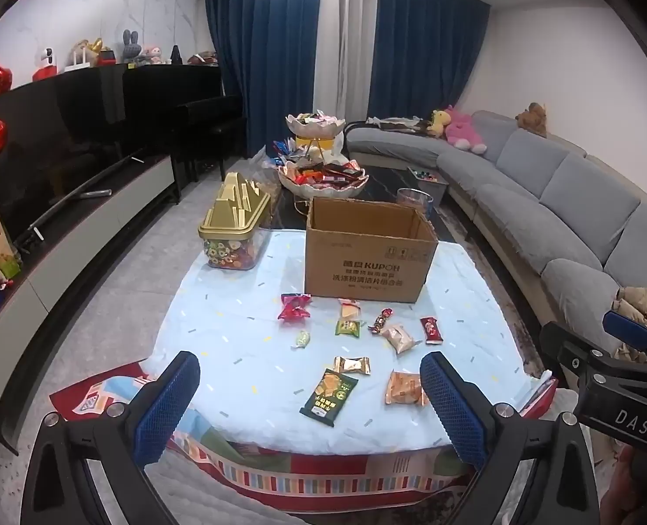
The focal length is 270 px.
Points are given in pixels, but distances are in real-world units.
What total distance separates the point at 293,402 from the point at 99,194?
4.672 ft

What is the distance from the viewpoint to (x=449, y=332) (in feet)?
1.56

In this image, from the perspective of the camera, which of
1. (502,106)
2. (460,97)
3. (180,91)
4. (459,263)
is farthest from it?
(460,97)

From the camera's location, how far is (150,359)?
14.29 inches

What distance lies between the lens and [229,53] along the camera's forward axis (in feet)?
6.84

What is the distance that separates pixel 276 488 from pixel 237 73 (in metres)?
3.14

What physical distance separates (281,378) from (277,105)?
2.77m

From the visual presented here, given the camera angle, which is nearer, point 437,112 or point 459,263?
point 459,263

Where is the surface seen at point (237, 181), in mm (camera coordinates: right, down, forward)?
(-186, -178, 548)

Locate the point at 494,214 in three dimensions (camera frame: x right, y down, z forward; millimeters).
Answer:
(892, -259, 1184)

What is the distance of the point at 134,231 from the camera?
4.479 ft

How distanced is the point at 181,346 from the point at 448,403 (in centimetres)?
44.9

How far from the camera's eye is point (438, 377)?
0.09 metres

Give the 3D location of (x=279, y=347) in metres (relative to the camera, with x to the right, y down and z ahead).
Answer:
(-0.073, 0.143, 0.430)

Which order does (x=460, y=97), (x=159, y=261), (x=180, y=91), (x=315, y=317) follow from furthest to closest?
(x=460, y=97) > (x=180, y=91) > (x=159, y=261) > (x=315, y=317)

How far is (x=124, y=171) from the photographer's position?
1.31m

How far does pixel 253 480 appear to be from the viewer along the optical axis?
0.30 metres

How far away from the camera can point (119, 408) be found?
58mm

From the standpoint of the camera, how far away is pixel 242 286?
54.4 cm

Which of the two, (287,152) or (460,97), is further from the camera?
(460,97)

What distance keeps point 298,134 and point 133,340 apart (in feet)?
3.22

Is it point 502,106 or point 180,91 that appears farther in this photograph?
point 502,106

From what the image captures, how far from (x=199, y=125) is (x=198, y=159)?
38.0 cm
